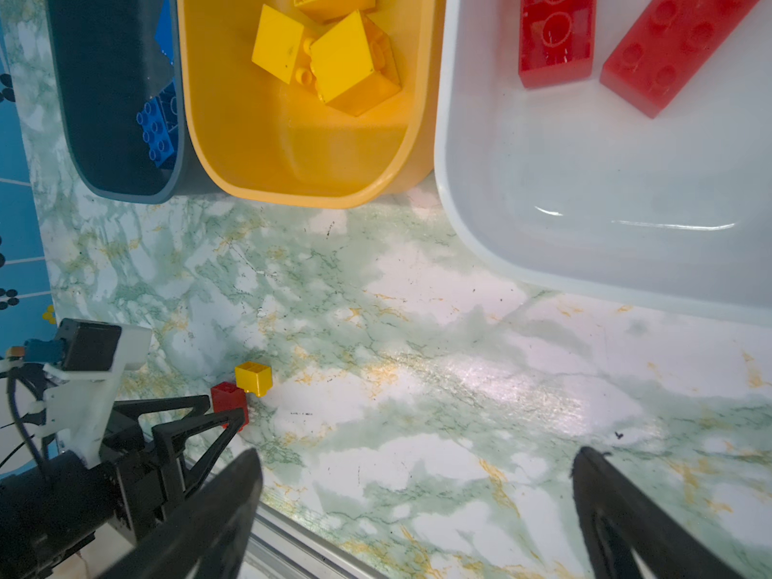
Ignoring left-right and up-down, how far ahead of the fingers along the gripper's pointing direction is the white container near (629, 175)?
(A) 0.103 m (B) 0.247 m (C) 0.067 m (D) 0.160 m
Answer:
(A) 0.103 m
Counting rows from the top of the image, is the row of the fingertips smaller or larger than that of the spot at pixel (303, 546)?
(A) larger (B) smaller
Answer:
(B) smaller
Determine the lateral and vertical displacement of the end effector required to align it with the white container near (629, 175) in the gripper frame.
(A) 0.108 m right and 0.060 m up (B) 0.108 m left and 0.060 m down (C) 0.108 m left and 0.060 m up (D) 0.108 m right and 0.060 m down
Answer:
(A) 0.108 m right and 0.060 m up
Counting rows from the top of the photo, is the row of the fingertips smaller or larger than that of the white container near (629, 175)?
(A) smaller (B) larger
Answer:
(B) larger
